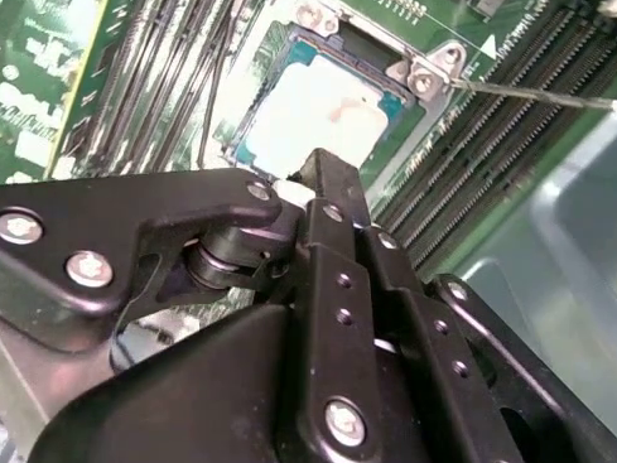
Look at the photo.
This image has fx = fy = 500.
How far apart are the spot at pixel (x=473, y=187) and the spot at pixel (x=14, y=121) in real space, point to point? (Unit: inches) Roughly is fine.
About 7 inches.

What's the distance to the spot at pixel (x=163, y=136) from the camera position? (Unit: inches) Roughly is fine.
About 8 inches.

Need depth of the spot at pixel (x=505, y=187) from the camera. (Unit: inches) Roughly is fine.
About 8 inches.

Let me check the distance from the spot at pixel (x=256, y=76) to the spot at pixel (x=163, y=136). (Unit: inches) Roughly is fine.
About 2 inches.

